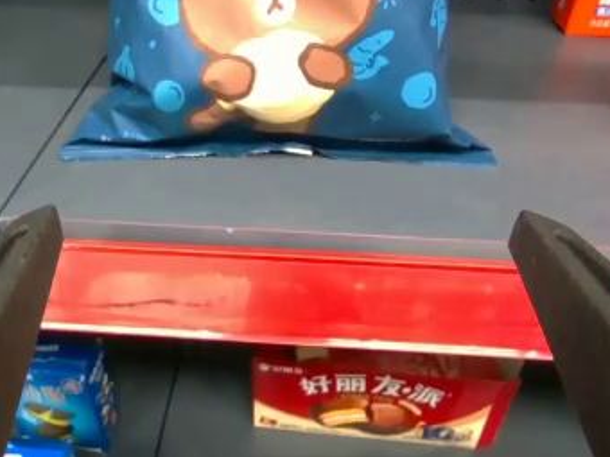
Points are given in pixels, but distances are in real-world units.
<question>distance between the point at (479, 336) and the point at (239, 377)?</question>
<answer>About 46.2cm.</answer>
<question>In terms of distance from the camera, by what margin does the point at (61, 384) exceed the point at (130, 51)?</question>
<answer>About 25.1cm.</answer>
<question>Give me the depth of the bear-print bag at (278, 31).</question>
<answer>About 26.2cm.</answer>
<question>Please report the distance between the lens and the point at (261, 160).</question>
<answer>About 29.9cm.</answer>
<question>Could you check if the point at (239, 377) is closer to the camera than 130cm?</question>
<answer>Yes.</answer>
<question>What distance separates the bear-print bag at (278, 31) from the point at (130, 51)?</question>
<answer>About 7.1cm.</answer>
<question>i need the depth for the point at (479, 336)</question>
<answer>About 25.6cm.</answer>
